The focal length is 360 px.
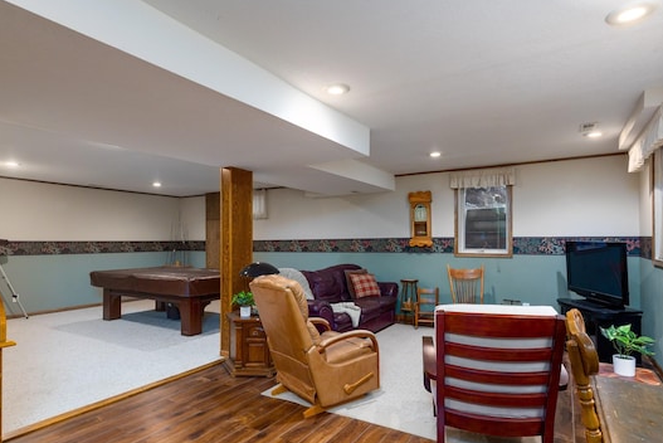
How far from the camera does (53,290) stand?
22.7 ft

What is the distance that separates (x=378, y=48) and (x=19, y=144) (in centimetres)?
459

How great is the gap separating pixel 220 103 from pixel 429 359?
2.27m

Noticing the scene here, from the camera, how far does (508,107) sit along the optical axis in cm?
319

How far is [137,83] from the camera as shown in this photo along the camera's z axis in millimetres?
2087

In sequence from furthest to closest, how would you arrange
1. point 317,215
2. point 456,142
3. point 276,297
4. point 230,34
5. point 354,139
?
point 317,215
point 456,142
point 354,139
point 276,297
point 230,34

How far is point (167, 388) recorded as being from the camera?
10.8 ft

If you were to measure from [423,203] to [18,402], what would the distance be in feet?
17.9

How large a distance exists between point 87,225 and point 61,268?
99cm

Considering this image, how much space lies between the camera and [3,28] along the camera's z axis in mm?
1569

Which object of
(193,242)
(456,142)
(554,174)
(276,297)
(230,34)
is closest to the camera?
(230,34)

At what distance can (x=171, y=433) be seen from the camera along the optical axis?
2.51m

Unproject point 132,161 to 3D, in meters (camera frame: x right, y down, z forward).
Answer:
(-2.89, -0.86, 5.38)

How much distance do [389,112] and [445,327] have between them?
6.68 feet

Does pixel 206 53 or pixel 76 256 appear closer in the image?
pixel 206 53

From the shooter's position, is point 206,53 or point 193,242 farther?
point 193,242

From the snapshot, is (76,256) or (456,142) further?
(76,256)

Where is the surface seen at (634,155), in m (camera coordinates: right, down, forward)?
(3.09, -0.67, 3.63)

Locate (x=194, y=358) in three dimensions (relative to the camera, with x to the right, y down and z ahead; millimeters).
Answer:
(-1565, 1572, 4096)

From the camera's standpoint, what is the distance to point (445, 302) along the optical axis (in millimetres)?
5773

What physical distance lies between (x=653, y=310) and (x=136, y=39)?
5.11 meters

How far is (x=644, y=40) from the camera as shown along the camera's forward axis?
2135 millimetres

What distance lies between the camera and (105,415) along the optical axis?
2777mm
